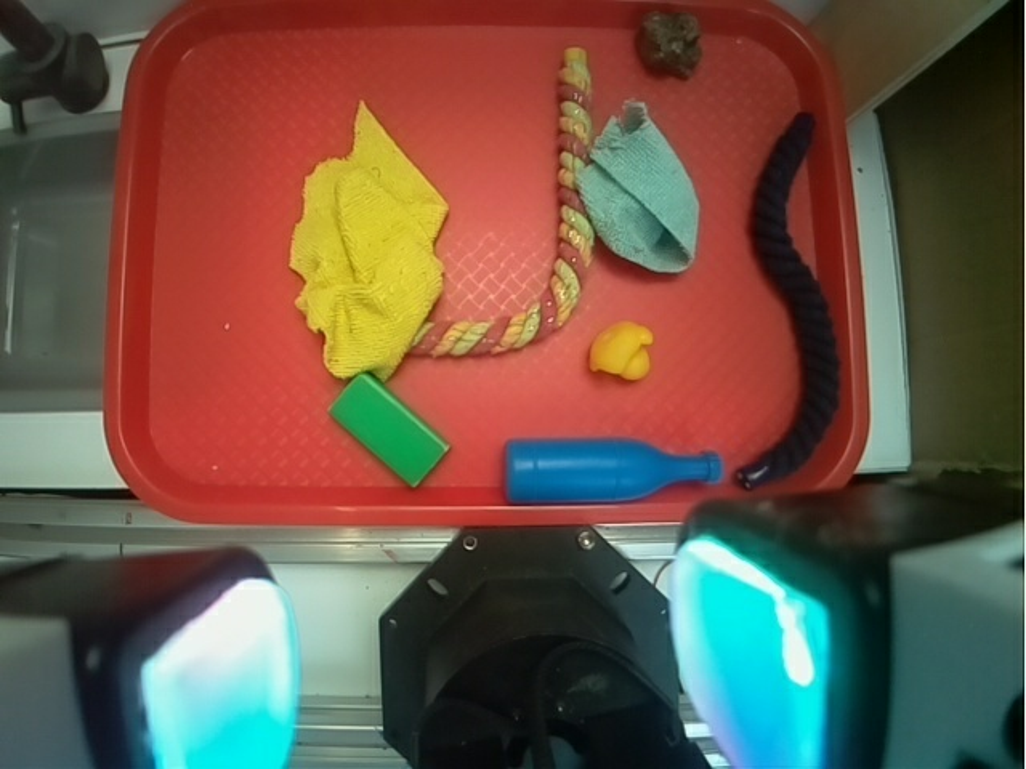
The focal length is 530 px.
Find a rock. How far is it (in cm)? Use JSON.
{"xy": [667, 42], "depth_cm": 27.9}
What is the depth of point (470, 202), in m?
0.293
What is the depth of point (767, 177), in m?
0.292
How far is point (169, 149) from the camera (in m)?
0.288
